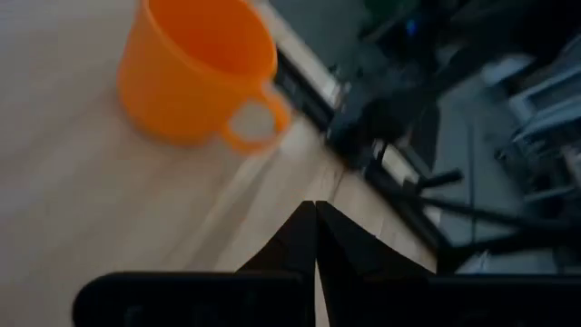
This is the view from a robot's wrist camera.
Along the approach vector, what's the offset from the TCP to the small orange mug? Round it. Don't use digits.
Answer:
Thirteen centimetres
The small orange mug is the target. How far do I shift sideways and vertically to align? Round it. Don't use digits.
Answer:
Nine centimetres left, then eight centimetres up
